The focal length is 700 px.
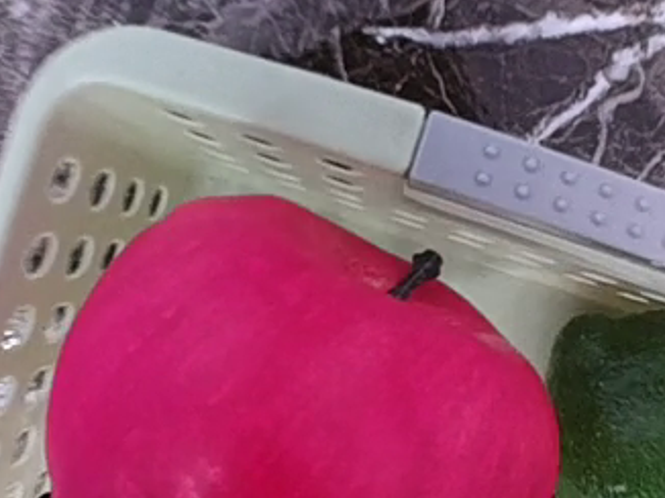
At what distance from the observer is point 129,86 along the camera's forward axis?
10.8cm

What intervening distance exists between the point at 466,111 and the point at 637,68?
0.052 meters

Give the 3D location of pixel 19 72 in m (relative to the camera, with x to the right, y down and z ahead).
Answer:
(-0.097, -0.053, 0.196)

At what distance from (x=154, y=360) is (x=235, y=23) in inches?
5.49

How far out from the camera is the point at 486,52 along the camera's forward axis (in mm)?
185

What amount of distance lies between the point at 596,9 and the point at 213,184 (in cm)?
12.0

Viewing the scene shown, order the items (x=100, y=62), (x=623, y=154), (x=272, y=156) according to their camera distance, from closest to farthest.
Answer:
(x=100, y=62) → (x=272, y=156) → (x=623, y=154)

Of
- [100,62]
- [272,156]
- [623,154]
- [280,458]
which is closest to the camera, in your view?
[280,458]

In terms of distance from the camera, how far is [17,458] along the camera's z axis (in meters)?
0.139

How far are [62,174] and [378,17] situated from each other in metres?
0.104

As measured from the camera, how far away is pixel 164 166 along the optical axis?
0.163m

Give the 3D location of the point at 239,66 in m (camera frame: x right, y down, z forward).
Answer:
(-0.015, -0.029, 0.106)

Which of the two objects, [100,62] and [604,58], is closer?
[100,62]

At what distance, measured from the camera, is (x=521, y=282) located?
0.577 ft

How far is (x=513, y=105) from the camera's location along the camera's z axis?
0.185 metres

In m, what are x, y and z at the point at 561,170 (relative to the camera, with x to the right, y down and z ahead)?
(0.035, -0.011, 0.102)

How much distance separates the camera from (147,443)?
71mm

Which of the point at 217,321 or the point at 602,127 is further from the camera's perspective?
the point at 602,127

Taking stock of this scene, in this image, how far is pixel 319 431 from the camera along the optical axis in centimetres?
7.1

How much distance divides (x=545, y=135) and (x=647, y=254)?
8.9cm

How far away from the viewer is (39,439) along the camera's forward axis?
0.478 feet

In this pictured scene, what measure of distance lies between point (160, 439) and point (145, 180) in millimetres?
96

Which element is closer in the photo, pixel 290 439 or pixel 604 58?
pixel 290 439
